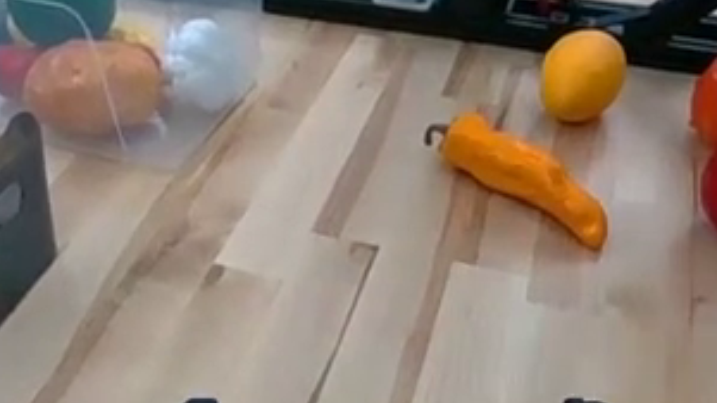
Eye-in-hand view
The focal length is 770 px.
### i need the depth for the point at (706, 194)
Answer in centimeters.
I'd say 47.5cm.

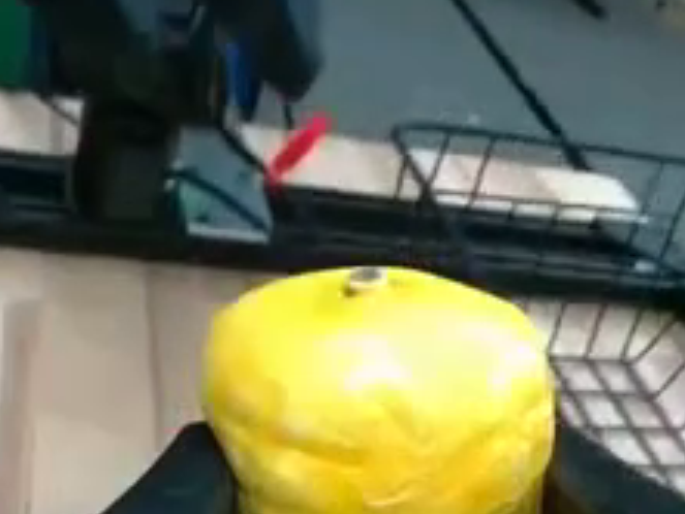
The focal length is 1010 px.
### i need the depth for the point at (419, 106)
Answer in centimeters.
I'd say 307.9cm.

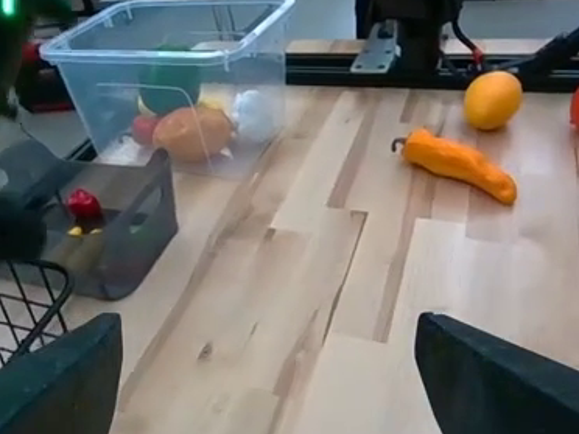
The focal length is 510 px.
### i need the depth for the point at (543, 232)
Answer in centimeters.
I'd say 46.2cm.

